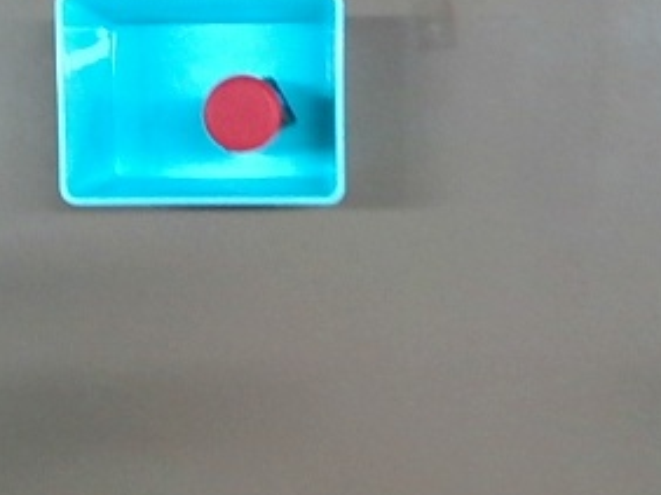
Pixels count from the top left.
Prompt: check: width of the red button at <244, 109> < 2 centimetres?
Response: nope

